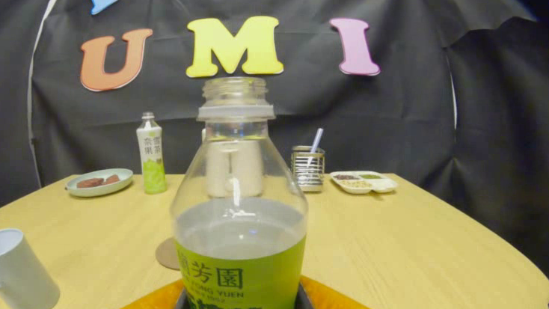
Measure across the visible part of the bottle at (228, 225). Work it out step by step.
Physical size ~ 5.8 cm
Endpoints: (173, 233), (306, 216)
Size in the image = sqrt((306 - 173)**2 + (233 - 216)**2) = 134 px
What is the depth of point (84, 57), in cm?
65.8
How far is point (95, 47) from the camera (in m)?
0.648
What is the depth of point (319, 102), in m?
0.696
